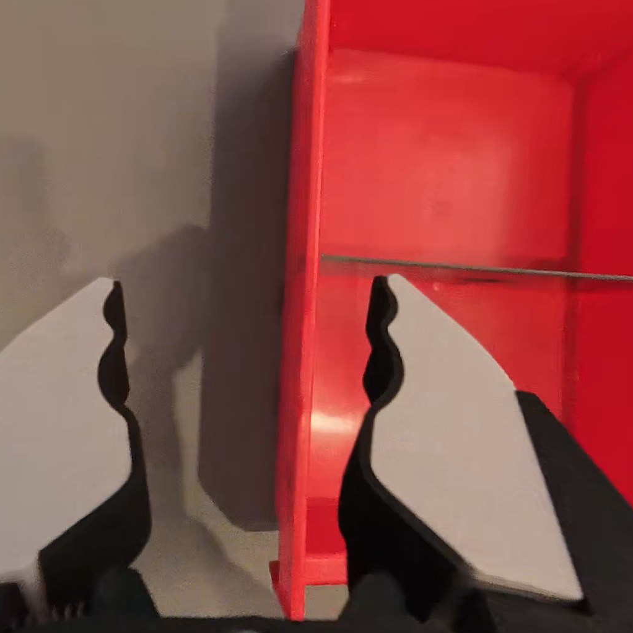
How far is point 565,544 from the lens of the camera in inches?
2.75

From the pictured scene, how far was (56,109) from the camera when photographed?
0.25m

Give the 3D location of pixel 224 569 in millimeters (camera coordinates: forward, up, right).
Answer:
(275, -141, -53)

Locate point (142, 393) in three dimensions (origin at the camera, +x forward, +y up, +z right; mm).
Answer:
(263, -42, -97)

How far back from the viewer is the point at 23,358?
8.8 cm

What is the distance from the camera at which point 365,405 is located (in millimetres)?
296

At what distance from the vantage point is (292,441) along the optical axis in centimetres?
20.1

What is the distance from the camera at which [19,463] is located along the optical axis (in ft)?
0.23

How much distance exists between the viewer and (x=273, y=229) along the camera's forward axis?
0.927ft

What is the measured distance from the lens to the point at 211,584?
0.27m

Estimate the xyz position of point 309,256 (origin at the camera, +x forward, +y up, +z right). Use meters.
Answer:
(0.181, 0.021, -0.004)

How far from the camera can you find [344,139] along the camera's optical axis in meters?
0.29
